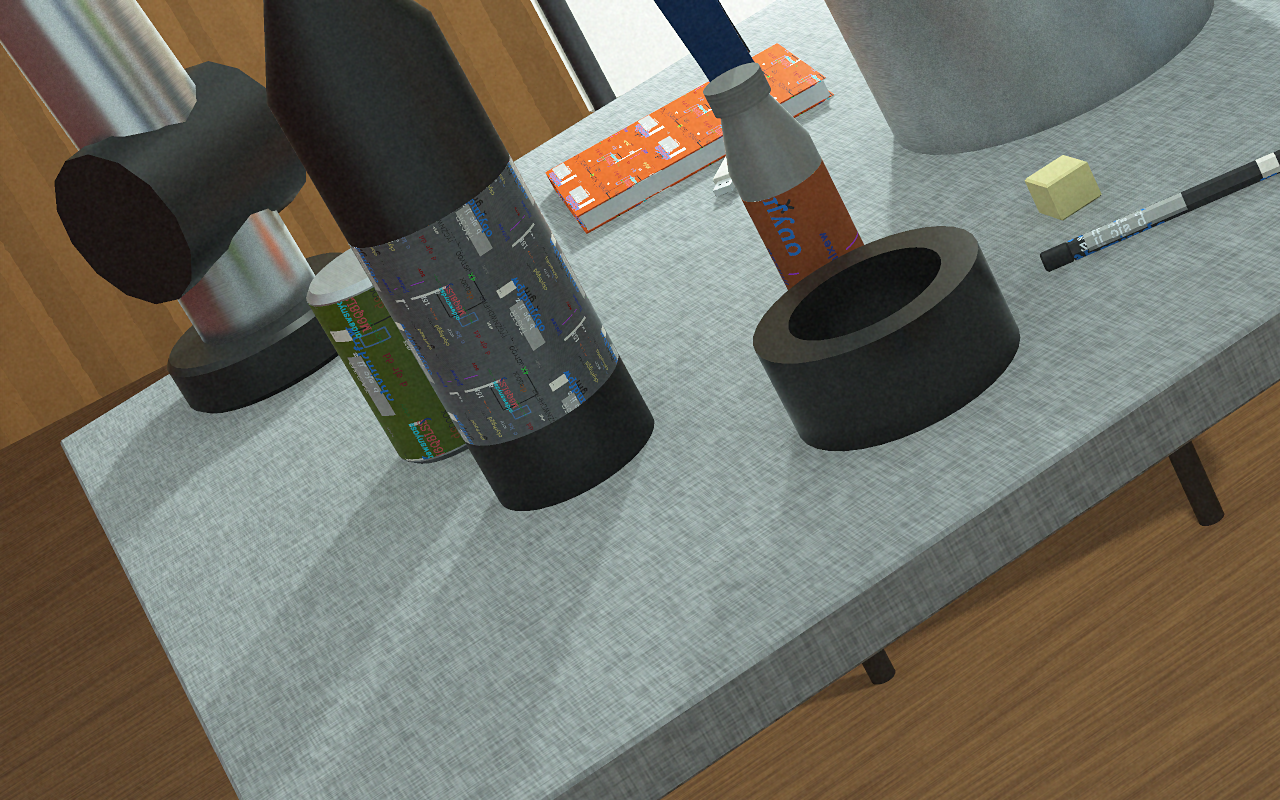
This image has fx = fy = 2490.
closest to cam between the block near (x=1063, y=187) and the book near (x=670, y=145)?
Should be the block.
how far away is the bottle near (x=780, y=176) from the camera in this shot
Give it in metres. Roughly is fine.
1.2 m from the camera.
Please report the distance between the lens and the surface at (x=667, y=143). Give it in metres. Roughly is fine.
Roughly 1.6 m.
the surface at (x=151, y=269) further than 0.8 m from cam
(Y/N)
Y.
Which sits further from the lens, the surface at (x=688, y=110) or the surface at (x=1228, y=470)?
The surface at (x=1228, y=470), I'd say.
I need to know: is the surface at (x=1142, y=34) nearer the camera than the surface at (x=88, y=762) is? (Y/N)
Y.
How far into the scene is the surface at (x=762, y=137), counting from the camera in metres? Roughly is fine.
Maybe 1.2 m.
